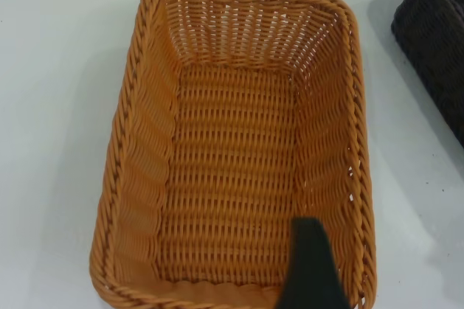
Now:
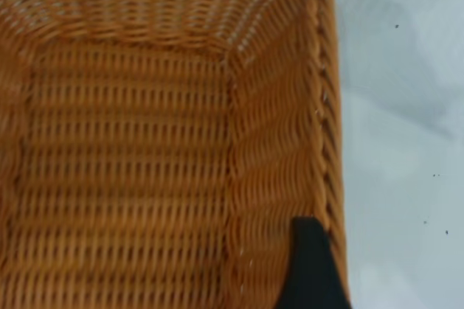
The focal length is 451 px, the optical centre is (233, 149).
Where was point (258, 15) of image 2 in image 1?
[313, 49]
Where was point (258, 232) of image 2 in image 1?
[316, 169]
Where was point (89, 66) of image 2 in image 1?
[211, 79]
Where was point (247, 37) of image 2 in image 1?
[306, 63]
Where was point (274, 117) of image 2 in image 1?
[325, 104]
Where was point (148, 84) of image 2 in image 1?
[246, 90]
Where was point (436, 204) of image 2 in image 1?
[433, 172]
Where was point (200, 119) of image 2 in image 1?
[276, 111]
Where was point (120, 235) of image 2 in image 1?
[232, 173]
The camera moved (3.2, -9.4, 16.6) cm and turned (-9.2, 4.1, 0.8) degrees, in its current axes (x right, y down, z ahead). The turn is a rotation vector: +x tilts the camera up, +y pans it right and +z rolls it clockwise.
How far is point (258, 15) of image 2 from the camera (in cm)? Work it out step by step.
Same point in image 1: (313, 49)
Lens distortion: small
Without the rotation = (313, 49) rotated by (9.2, -4.1, -0.8) degrees = (281, -30)
Disparity in y = -30 - 15 = -45 px
Pixels from centre = -30 - 149 = -179 px
Depth = (focal length · move down - pixels from centre · move ahead) / disparity = (451 · (-9.4) - (-179) · 16.6) / (-45) = (-4239.4 - (-2971.4)) / (-45) = -1268 / (-45) = 28.2 cm
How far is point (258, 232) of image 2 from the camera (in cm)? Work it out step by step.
Same point in image 1: (316, 169)
Lens distortion: small
Without the rotation = (316, 169) rotated by (9.2, -4.1, -0.8) degrees = (283, 96)
Disparity in y = 96 - 232 = -136 px
Pixels from centre = 96 - 149 = -53 px
Depth = (focal length · move down - pixels from centre · move ahead) / disparity = (451 · (-9.4) - (-53) · 16.6) / (-136) = (-4239.4 - (-879.8)) / (-136) = -3359.6 / (-136) = 24.7 cm
